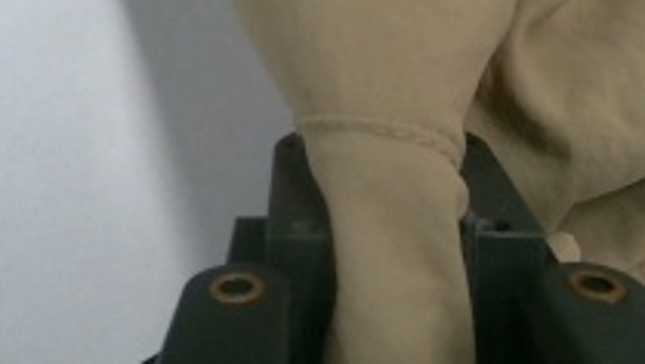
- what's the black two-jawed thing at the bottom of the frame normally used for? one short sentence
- It's a gripper, used for grasping and holding objects.
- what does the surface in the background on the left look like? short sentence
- It's a plain, pale grey surface with a darker shadow across it.
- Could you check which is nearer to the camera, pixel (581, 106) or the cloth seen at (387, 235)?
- the cloth seen at (387, 235)
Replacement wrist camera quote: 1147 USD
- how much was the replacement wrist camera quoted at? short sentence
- The replacement wrist camera was quoted at 1147 USD.
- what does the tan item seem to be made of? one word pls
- Fabric
